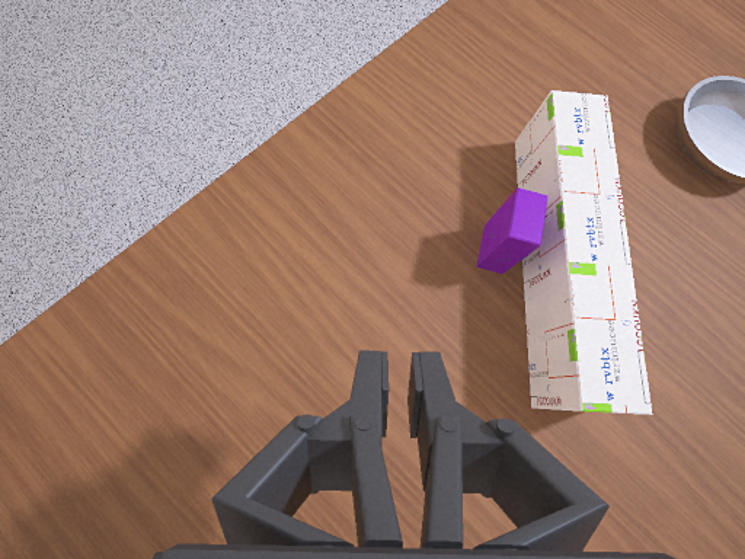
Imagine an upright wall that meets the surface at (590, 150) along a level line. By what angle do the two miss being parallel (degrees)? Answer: 90
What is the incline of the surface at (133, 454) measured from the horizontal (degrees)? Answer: 0
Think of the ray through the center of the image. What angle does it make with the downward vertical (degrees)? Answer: 17
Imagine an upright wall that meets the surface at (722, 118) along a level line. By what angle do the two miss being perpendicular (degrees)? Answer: 0
